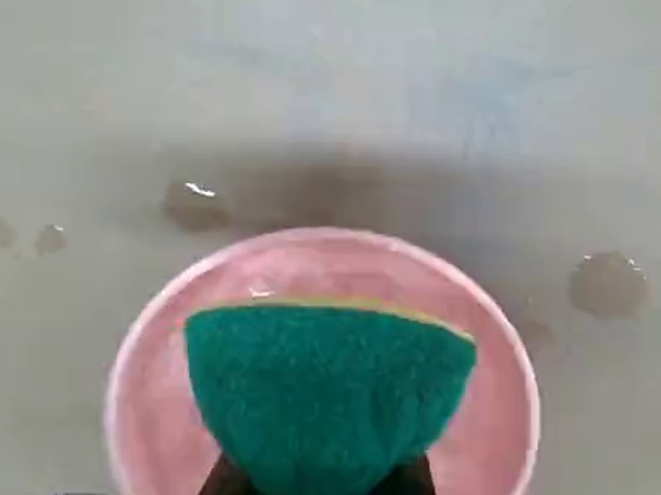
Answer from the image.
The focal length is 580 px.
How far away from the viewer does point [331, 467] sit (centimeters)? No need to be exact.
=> 12
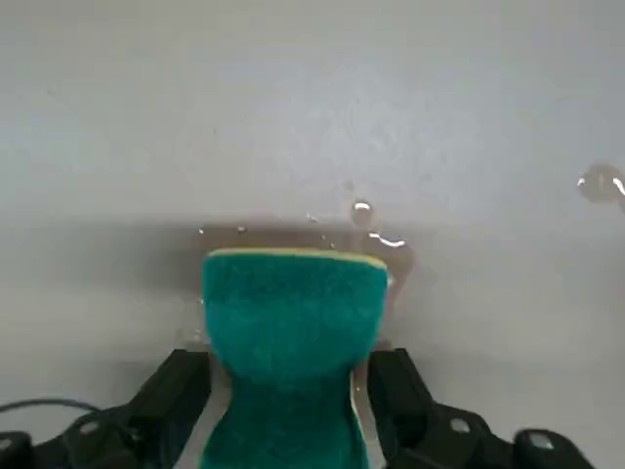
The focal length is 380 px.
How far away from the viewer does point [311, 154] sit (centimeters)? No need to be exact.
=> 16
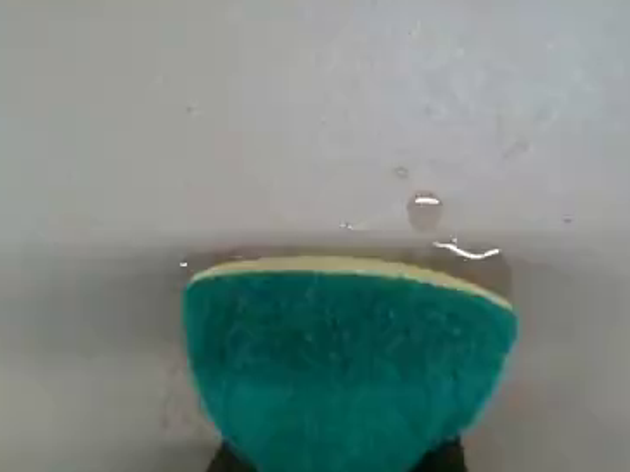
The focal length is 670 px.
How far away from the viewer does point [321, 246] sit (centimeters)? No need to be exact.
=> 19
